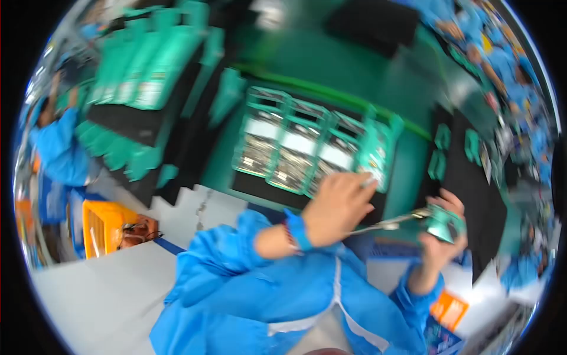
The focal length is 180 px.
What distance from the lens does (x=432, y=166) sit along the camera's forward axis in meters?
0.362

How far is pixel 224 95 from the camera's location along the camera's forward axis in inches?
12.01

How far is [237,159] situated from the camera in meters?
0.353

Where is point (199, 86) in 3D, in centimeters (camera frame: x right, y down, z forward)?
(-14.5, -14.6, 23.4)

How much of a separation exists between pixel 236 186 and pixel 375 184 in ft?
0.922

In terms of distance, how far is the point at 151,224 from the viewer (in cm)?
97.8

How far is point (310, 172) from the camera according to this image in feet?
1.180

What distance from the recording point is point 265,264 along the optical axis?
0.947ft

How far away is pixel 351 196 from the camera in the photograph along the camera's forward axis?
282mm

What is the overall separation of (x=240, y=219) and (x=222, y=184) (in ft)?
0.342

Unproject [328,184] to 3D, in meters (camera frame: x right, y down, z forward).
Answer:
(0.065, 0.010, 0.309)

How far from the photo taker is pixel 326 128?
1.105ft

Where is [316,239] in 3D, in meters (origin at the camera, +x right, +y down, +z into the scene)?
(0.041, 0.098, 0.280)

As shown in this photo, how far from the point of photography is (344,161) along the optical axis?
0.365 m
